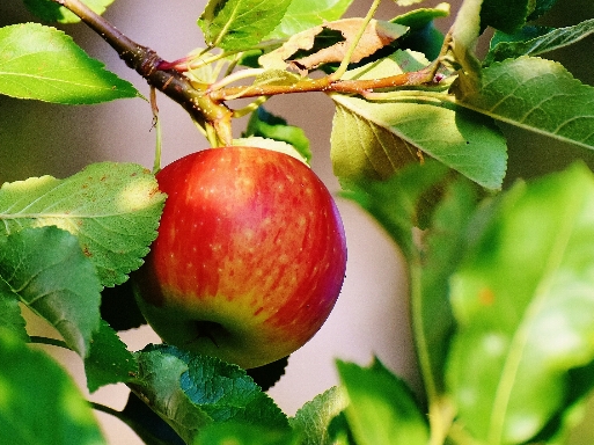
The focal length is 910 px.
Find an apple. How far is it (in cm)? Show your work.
Location: (242, 256)
Endpoints: (221, 358), (265, 150)
Size in pixels = √((265 - 221)² + (358 - 150)²) = 213 px
Actual size ≈ 7.0 cm
Depth = focal length · actual size / size in pixels = 910 · 7.0 / 213 = 29.9 cm
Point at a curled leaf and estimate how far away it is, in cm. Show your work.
Location: (334, 44)
Endpoints: (259, 60), (407, 27)
Size in pixels = √((407 - 259)² + (60 - 27)²) = 152 px
Actual size ≈ 5.4 cm
Depth = focal length · actual size / size in pixels = 910 · 5.4 / 152 = 32.3 cm
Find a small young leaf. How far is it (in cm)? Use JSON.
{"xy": [87, 213], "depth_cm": 28.3}
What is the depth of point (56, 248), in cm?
24.6
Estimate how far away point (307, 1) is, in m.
0.37
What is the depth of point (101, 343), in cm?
25.6
